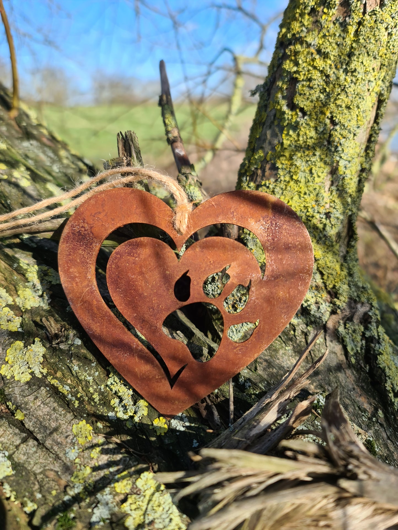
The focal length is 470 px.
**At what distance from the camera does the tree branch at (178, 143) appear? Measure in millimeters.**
232 mm

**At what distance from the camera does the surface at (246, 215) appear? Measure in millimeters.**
177 mm

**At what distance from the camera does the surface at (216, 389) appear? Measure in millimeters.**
178 mm

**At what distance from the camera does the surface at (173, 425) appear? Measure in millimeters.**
170 mm

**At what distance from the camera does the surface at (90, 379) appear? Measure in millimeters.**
174 mm

